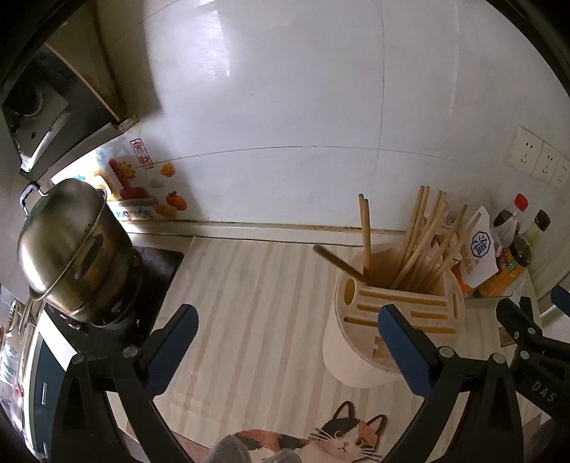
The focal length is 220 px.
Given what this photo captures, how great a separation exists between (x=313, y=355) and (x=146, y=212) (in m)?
0.56

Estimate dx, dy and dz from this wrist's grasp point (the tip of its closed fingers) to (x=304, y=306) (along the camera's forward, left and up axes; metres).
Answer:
(0.266, -0.032, -0.086)

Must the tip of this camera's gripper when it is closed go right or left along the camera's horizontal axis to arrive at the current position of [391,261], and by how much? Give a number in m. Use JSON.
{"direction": "right", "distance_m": 0.116}

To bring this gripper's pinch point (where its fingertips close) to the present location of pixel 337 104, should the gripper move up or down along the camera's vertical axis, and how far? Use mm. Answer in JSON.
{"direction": "up", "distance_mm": 224}

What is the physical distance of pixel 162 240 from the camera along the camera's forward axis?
0.55 metres

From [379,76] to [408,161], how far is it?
146 millimetres

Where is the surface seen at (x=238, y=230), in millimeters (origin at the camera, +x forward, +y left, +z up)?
(502, 115, 26)

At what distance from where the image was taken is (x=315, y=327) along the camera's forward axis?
368 mm

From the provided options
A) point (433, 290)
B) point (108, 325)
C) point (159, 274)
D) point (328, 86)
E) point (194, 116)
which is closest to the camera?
point (433, 290)

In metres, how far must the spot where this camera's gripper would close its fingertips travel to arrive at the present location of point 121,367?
0.10

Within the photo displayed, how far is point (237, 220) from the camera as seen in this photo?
0.49 meters

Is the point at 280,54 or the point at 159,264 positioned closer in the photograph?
the point at 280,54

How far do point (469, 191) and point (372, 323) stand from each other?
0.33 metres

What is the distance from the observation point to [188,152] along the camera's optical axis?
1.171ft

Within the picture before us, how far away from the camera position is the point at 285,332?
1.209 ft

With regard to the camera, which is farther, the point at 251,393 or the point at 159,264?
the point at 159,264

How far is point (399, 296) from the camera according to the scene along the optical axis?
0.18 metres

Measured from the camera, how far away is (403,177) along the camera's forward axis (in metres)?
0.32

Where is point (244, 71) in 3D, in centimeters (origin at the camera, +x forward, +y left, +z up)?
(22.8, 5.9, 23.5)

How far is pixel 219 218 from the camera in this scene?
499mm

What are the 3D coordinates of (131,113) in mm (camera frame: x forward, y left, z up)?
(282, 296, 245)

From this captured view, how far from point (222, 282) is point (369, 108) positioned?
1.389ft

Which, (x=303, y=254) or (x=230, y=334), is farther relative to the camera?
(x=303, y=254)

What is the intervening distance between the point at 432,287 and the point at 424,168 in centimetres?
20.8

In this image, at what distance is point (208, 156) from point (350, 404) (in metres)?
0.49

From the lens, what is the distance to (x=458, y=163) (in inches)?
10.37

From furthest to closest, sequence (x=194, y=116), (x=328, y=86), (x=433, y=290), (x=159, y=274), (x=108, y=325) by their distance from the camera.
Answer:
(x=159, y=274) → (x=108, y=325) → (x=194, y=116) → (x=328, y=86) → (x=433, y=290)
